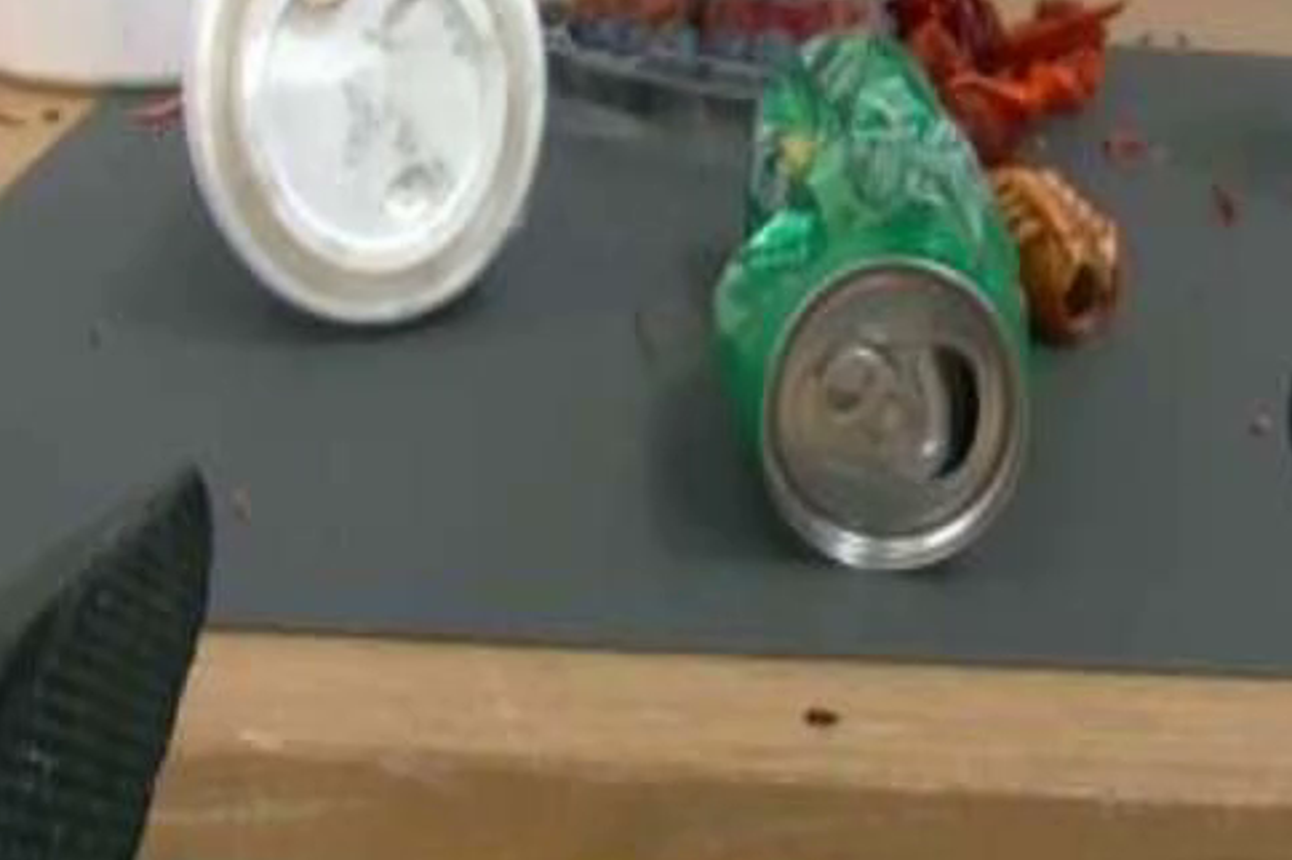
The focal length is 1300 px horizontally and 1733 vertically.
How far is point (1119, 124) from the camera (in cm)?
52.0
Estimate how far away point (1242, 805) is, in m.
0.22
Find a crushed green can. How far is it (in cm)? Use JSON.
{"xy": [871, 311], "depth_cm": 25.5}
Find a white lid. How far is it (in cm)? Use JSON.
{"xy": [364, 89], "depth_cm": 32.3}
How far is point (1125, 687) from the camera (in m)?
0.25
